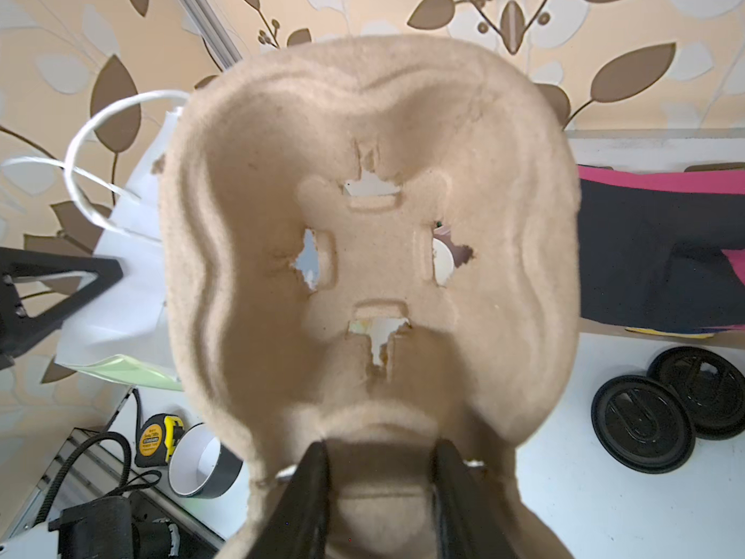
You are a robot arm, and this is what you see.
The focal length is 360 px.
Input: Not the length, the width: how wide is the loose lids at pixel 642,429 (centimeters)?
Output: ~8.4 centimeters.
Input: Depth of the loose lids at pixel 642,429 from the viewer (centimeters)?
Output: ~36.5 centimeters.
